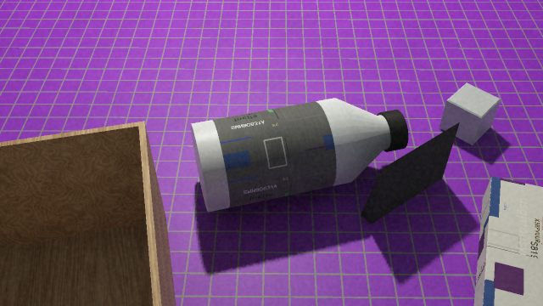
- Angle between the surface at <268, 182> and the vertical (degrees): 11 deg
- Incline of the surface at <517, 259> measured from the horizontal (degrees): 0 deg
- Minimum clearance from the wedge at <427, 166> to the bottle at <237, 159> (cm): 1.8 centimeters
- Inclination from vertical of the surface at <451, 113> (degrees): 0 deg
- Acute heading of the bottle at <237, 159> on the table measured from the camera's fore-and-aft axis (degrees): 75 deg
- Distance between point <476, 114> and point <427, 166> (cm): 7.2 centimeters
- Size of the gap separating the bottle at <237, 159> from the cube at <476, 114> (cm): 5.1 centimeters
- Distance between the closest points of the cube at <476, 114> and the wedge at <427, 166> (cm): 4.5 centimeters
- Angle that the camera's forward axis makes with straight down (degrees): 45 deg
